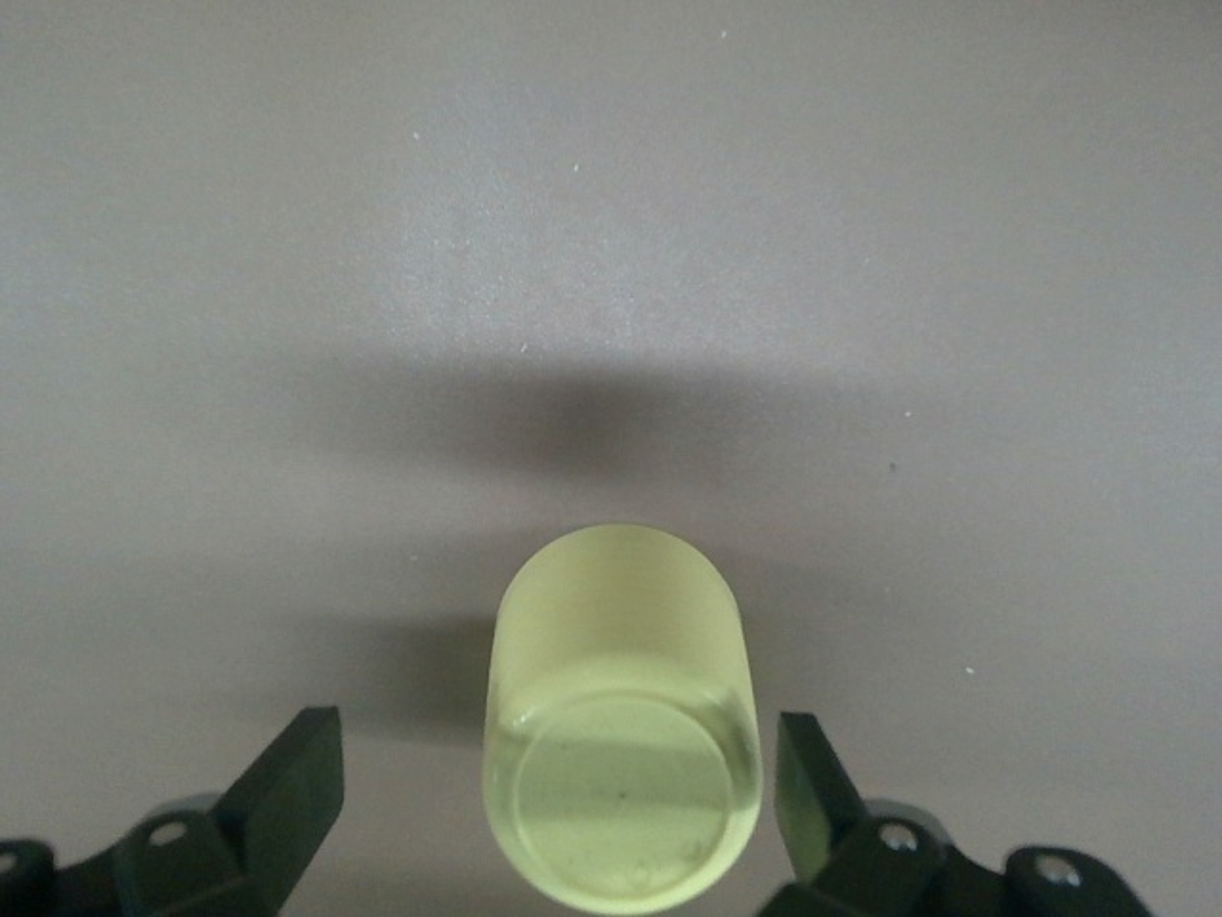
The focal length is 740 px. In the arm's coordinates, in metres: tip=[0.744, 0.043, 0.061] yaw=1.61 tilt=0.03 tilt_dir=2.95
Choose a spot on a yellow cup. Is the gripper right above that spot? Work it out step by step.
Yellow cup: pixel (621, 734)
Where the gripper would land: (567, 730)
Gap right in the picture ≈ 0.011 m
Gap up in the picture ≈ 0.010 m
Picture right, in the arm's axes = (cos(yaw), sin(yaw)) = (cos(1.61), sin(1.61)) = (-0.039, 0.999)
Picture up, in the arm's axes = (-sin(yaw), cos(yaw)) = (-0.999, -0.039)
Move = gap right × picture right + gap up × picture up = 0.011 × (-0.039, 0.999) + 0.010 × (-0.999, -0.039) = (-0.010, 0.011) m
New position = tip + move = (0.744, 0.043) + (-0.010, 0.011) = (0.734, 0.054) m
Length of the move = √((-0.010)² + 0.011²) = 0.015 m
Lined up (within 0.02 m)? 0.015 < 0.02, so yes
